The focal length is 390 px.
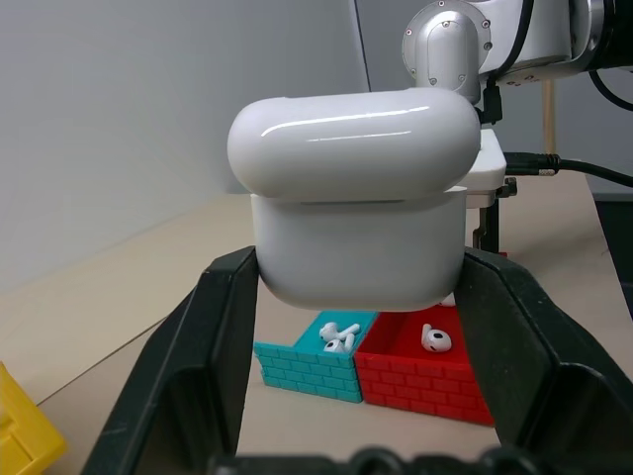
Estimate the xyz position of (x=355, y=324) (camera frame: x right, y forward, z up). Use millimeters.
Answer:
(29, 286, -62)

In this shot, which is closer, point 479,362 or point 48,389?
point 479,362

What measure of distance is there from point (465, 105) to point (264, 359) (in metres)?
0.212

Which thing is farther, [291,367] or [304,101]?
[291,367]

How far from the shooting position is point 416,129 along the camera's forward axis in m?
0.071

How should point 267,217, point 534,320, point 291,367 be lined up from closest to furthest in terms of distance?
point 534,320
point 267,217
point 291,367

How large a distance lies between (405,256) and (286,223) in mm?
27

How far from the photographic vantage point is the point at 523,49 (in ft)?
0.810

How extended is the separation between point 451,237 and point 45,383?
357 mm

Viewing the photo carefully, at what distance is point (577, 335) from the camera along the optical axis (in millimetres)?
63

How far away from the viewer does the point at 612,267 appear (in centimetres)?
29.7

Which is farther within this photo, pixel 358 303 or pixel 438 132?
pixel 358 303

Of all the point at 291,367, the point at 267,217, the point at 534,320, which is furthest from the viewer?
the point at 291,367

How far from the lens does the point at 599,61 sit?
0.257 m

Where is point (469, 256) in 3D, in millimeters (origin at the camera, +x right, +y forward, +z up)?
(36, 90, -4)

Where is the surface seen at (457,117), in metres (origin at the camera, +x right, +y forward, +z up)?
(0.026, 0.071, 0.023)

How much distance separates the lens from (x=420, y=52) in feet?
0.844

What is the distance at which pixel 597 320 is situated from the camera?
243mm

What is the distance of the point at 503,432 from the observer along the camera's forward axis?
0.071 meters

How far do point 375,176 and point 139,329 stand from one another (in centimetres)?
36.2

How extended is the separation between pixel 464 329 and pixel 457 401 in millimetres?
125

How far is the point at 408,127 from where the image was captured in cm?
7.1
